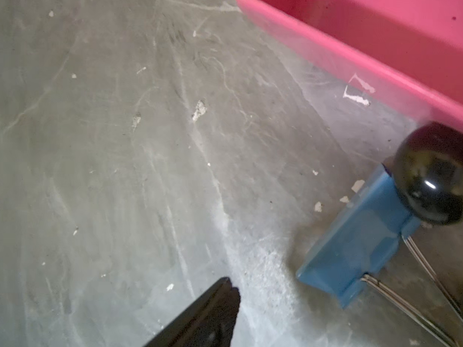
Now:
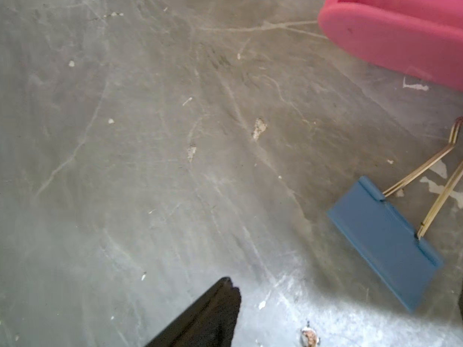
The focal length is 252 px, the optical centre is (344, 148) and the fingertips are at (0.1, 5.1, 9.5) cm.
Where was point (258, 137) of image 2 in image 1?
[196, 119]
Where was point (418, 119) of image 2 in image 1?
[352, 134]
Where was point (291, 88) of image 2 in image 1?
[235, 75]
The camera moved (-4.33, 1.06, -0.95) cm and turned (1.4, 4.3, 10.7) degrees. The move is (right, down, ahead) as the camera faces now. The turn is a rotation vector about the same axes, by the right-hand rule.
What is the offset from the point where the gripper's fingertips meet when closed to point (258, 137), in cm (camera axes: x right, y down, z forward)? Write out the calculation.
Match in image 1: (196, 119)
Lens distortion: small
Corrected for the turn = (196, 119) rotated by (-1.4, -4.3, -10.7) degrees = (167, 155)
Parallax in x = 167 - 258 = -91 px
Pixels from centre = 167 - 344 = -177 px
Depth = (focal length * move right - pixels from centre * move ahead) / parallax = (252 * (-4.33) - (-177) * (-0.95)) / (-91) = (-1091.16 - 168.15) / (-91) = -1259.31 / (-91) = 13.8 cm
Right of the camera = (x - centre x) * depth / focal length = (258 - 344) * 13.8 / 252 = -4.7 cm
Down from the camera = (y - centre y) * depth / focal length = (137 - 148) * 13.8 / 252 = -0.6 cm
From the fingertips = (right, down, depth) - fingertips = (-4.7, -0.6, 13.8) - (0.1, 5.1, 9.5) = (-4.8, -5.7, 4.3) cm
Between the fingers? no
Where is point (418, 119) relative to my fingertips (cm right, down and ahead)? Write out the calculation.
Match in image 1: (352, 134)
Lens distortion: small
Corrected for the turn = (352, 134) rotated by (-1.4, -4.3, -10.7) degrees = (331, 141)
Parallax in x = 331 - 418 = -87 px
Pixels from centre = 331 - 344 = -13 px
Depth = (focal length * move right - pixels from centre * move ahead) / parallax = (252 * (-4.33) - (-13) * (-0.95)) / (-87) = (-1091.16 - 12.35) / (-87) = -1103.51 / (-87) = 12.7 cm
Right of the camera ≈ 3.7 cm
Down from the camera ≈ -1.3 cm
From the fingertips = (right, down, depth) - fingertips = (3.7, -1.3, 12.7) - (0.1, 5.1, 9.5) = (3.6, -6.4, 3.2) cm
Between the fingers? no
